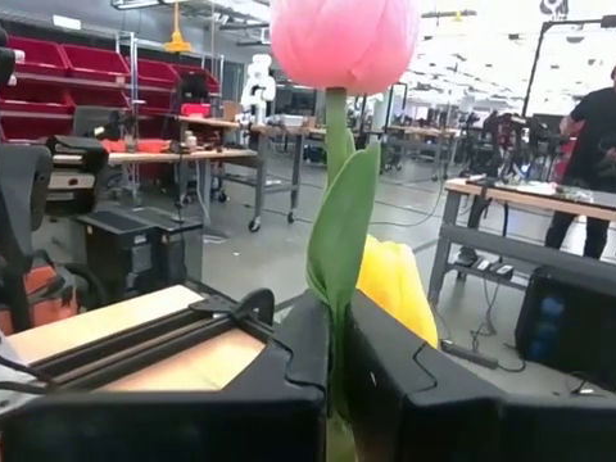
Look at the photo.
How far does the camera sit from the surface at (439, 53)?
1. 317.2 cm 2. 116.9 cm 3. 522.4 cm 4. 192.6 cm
3. 522.4 cm
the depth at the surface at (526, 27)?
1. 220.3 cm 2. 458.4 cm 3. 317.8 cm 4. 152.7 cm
2. 458.4 cm
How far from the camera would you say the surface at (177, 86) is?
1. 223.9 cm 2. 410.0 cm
2. 410.0 cm
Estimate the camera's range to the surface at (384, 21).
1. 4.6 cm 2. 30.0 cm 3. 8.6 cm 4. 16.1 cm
3. 8.6 cm
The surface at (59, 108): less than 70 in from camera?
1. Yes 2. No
2. No
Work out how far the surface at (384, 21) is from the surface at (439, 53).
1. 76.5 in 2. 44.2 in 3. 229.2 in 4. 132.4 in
3. 229.2 in
